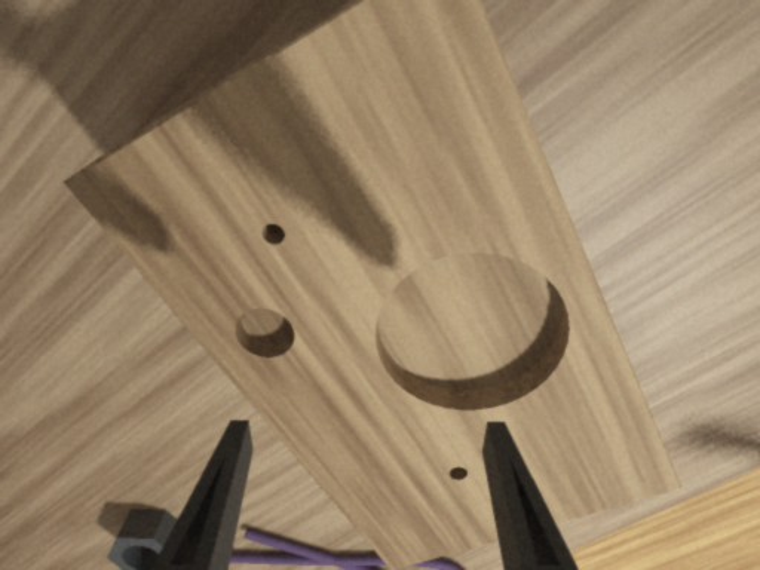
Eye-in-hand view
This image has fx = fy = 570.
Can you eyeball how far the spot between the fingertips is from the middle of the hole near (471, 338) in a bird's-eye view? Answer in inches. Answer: ~0.9 inches
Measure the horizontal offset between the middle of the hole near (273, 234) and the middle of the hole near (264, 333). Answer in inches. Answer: ~1.1 inches
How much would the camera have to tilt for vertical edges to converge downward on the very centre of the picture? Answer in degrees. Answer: ~31 degrees
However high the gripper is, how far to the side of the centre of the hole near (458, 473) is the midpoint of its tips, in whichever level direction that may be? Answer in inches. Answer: ~2.2 inches
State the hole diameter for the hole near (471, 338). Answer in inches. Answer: ~1.8 inches
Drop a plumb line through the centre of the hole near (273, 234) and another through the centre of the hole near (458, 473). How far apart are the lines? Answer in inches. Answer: ~3.3 inches
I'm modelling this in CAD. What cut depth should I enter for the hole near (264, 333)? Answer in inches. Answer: ~0.2 inches
